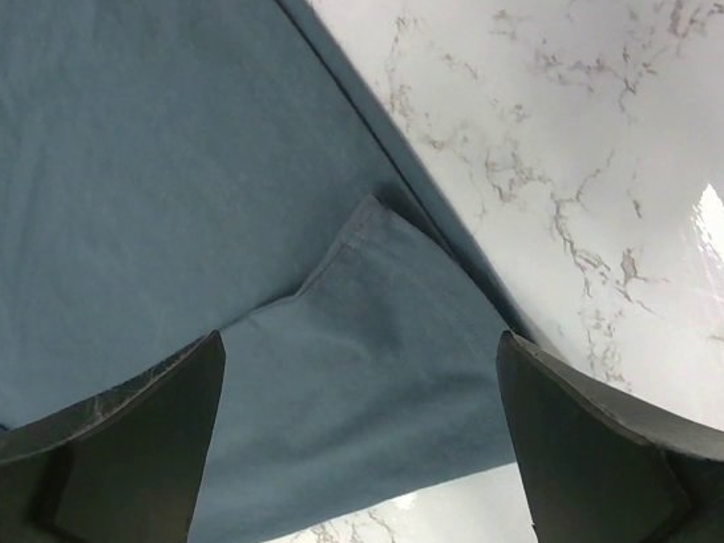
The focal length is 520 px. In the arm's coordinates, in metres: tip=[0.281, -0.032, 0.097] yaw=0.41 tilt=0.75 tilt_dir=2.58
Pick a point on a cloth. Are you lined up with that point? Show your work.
Cloth: pixel (160, 158)
Spot straight below the gripper: (452, 279)
Offset right in the image ≈ -0.165 m
Offset up in the image ≈ 0.048 m
Image right, in the arm's axes = (cos(yaw), sin(yaw)) = (cos(0.41), sin(0.41)) = (0.917, 0.399)
Image up, in the arm's axes = (-sin(yaw), cos(yaw)) = (-0.399, 0.917)
Move = offset right · image right + offset up · image up = -0.165 · (0.917, 0.399) + 0.048 · (-0.399, 0.917) = (-0.170, -0.022) m
New position = tip + move = (0.281, -0.032) + (-0.170, -0.022) = (0.111, -0.054) m
Length of the move = √((-0.170)² + (-0.022)²) = 0.171 m
Lined up (within 0.02 m)? 0.171 ≥ 0.02, so no
